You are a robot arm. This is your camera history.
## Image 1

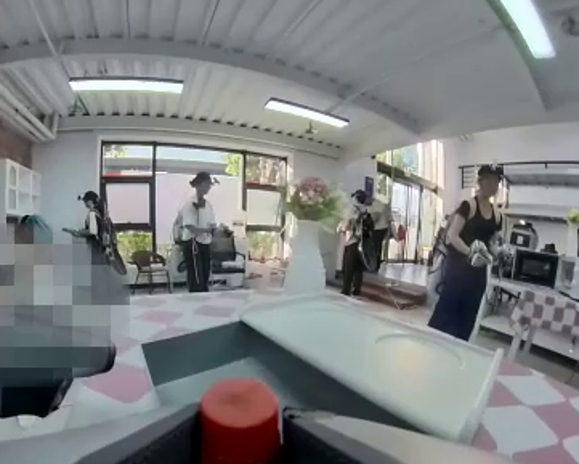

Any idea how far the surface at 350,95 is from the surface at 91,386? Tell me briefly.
3.71 m
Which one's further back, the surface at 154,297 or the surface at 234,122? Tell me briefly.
The surface at 234,122 is the farther one.
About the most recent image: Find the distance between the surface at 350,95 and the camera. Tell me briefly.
Close to 3.14 m.
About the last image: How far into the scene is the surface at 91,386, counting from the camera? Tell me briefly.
Approximately 0.17 m.
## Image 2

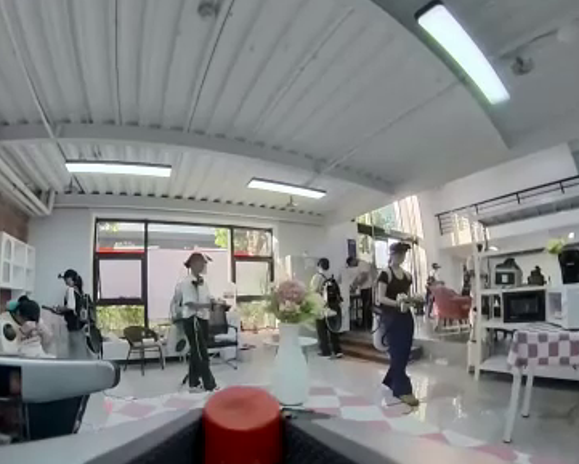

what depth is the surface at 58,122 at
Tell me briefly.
1.83 m.
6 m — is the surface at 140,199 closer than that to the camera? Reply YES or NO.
YES
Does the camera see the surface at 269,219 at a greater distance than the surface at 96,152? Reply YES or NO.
YES
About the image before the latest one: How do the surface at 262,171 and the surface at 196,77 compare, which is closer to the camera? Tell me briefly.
The closer one is the surface at 196,77.
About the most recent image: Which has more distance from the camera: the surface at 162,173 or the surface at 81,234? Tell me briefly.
Probably the surface at 81,234.
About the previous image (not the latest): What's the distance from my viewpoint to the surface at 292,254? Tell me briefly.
Somewhere near 0.61 m.
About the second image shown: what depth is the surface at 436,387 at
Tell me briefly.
The depth is 2.32 m.
